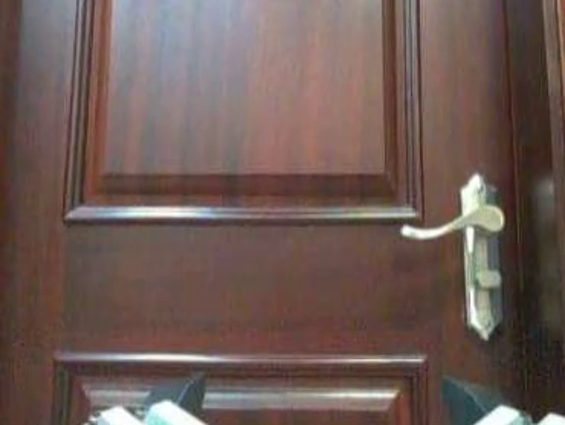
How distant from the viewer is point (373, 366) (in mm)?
596

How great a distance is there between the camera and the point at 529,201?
0.575m

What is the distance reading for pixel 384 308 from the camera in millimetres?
604

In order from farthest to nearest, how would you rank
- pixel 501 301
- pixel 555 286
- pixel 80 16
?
pixel 80 16
pixel 501 301
pixel 555 286

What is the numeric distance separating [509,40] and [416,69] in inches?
4.76

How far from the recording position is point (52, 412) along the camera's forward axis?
61.2 centimetres

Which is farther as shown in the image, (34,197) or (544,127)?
(34,197)

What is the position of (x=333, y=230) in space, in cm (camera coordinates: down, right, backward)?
(1.7, 6.5, -62.0)

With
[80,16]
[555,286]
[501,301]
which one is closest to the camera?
[555,286]

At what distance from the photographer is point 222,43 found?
2.179 ft

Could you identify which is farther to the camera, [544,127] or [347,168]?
[347,168]

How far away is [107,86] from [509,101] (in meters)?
0.524

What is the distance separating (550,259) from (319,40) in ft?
1.131

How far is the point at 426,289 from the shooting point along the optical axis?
60.3 cm

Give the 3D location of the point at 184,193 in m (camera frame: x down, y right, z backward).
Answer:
(-0.018, -0.125, -0.640)

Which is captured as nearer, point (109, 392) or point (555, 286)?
point (555, 286)

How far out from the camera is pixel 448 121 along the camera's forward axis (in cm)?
62.9

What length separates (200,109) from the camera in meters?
0.654

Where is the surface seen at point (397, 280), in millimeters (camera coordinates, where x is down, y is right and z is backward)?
(63, 144, -607)

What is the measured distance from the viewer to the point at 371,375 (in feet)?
1.954

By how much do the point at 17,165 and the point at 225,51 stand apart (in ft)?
0.962

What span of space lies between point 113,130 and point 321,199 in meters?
0.281

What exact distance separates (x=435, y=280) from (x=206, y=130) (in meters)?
0.325
